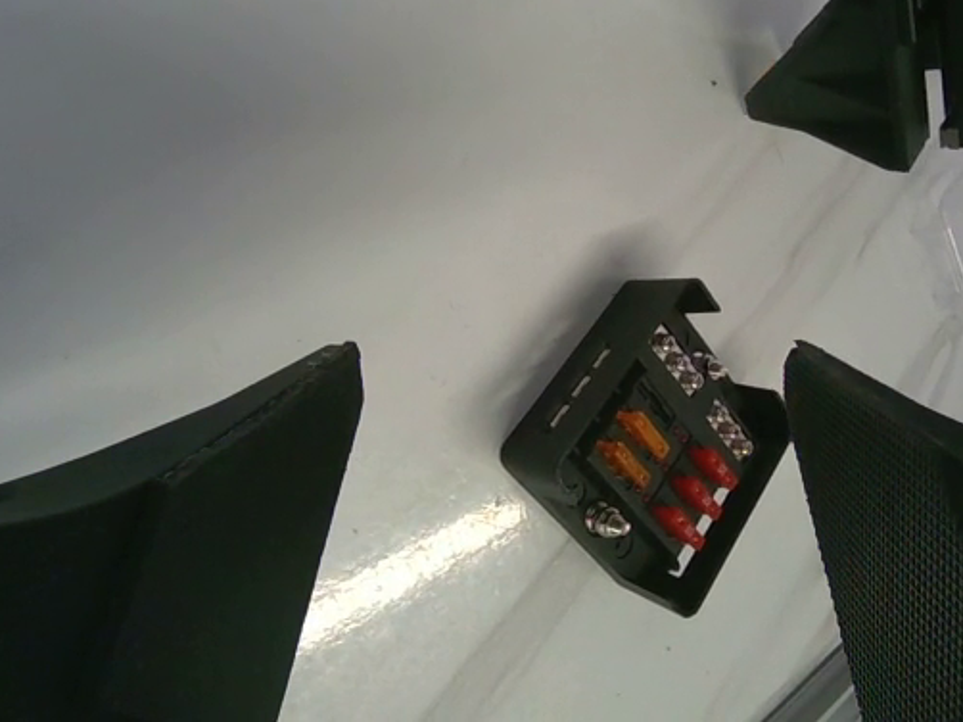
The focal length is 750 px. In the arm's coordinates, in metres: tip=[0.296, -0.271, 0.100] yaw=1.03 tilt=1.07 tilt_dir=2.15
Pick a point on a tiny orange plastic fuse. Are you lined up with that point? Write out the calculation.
Tiny orange plastic fuse: at (637, 425)
Where the gripper would land if it went straight down: (360, 334)
Gap right in the image ≈ 0.080 m
Gap up in the image ≈ -0.030 m
Image right, in the arm's axes = (cos(yaw), sin(yaw)) = (cos(1.03), sin(1.03)) = (0.515, 0.857)
Image up, in the arm's axes = (-sin(yaw), cos(yaw)) = (-0.857, 0.515)
Move = gap right × image right + gap up × image up = 0.080 × (0.515, 0.857) + (-0.030) × (-0.857, 0.515) = (0.067, 0.053) m
Goal = tip + move = (0.296, -0.271) + (0.067, 0.053) = (0.363, -0.218) m
Length of the move = √(0.067² + 0.053²) = 0.085 m
Lined up (within 0.02 m)? 0.085 ≥ 0.02, so no
